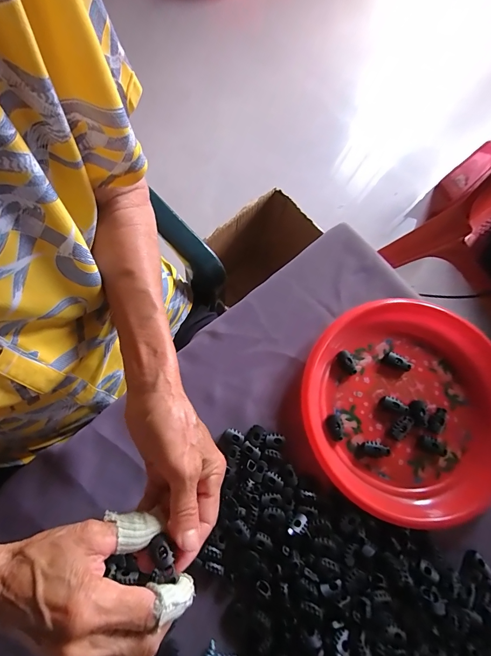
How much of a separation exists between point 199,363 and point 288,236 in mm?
496

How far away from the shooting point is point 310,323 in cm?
41.6

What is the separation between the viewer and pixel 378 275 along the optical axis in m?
0.440

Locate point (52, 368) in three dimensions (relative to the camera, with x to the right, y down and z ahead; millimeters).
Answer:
(-176, 36, 285)

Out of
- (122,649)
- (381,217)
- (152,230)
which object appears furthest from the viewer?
(381,217)

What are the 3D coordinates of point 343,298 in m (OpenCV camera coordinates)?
(0.114, -0.036, 0.426)

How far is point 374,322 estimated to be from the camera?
1.371 ft

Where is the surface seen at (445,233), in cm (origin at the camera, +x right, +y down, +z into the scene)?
(41.8, -20.1, 77.7)

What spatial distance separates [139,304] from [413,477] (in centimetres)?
34.2

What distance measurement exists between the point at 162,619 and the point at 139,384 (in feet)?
0.484

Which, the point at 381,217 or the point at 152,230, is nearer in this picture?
the point at 152,230

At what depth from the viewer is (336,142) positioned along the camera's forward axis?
1.411 meters

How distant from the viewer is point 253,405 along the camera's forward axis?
0.381m

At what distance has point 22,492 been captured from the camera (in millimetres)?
329

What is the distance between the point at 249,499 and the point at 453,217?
2.382ft

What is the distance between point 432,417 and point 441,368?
5.8 centimetres

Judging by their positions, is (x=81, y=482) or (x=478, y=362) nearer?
(x=81, y=482)

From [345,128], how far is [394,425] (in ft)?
4.142

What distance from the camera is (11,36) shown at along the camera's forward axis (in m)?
0.141

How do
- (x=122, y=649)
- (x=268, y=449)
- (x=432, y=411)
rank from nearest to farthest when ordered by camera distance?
(x=122, y=649) < (x=268, y=449) < (x=432, y=411)

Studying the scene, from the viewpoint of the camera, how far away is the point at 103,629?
0.602ft

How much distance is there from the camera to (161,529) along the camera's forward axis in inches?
9.18

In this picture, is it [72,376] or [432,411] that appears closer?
[72,376]
